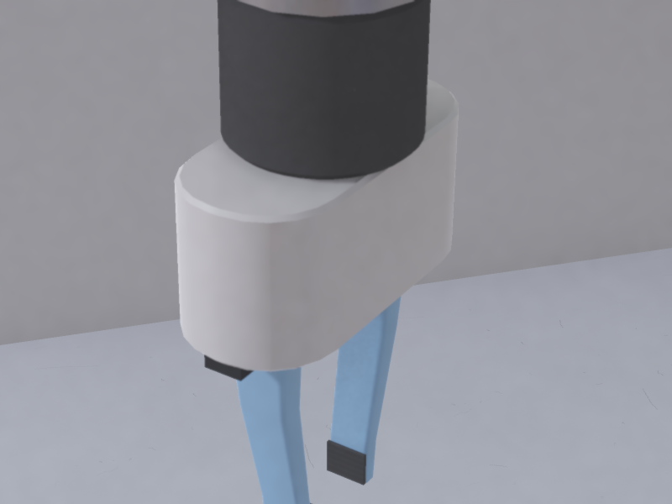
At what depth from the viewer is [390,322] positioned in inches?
26.04

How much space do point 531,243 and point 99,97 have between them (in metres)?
0.335

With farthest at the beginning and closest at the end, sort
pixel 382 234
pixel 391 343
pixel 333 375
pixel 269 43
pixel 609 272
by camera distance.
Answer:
pixel 609 272, pixel 333 375, pixel 391 343, pixel 382 234, pixel 269 43

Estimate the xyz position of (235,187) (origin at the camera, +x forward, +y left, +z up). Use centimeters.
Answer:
(56.4, 3.3, 2.1)

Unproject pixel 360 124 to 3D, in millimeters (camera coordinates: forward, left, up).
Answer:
(559, -8, 41)

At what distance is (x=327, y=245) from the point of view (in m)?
0.562

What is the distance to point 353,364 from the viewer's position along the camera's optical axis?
67.3 centimetres

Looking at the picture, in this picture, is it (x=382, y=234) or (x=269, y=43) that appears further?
(x=382, y=234)

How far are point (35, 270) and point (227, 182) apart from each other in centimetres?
58.5

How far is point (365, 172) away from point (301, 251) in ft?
0.119

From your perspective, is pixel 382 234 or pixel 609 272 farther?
pixel 609 272

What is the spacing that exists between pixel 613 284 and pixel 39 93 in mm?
426

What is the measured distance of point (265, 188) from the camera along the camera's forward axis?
56.4cm

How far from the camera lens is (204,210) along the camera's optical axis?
1.818ft

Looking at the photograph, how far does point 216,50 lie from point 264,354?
0.546 m

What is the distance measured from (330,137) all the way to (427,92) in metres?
0.082

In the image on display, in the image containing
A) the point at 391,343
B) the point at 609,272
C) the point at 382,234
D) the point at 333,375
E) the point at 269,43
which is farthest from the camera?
the point at 609,272

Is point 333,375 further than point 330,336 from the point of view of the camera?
Yes

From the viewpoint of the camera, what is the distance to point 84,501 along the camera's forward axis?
39.18 inches

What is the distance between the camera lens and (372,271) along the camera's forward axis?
0.593 meters

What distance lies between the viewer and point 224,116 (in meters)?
0.580

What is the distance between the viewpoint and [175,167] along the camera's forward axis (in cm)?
112.2

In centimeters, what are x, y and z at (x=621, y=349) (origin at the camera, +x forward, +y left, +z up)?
(114.2, -18.9, -6.4)
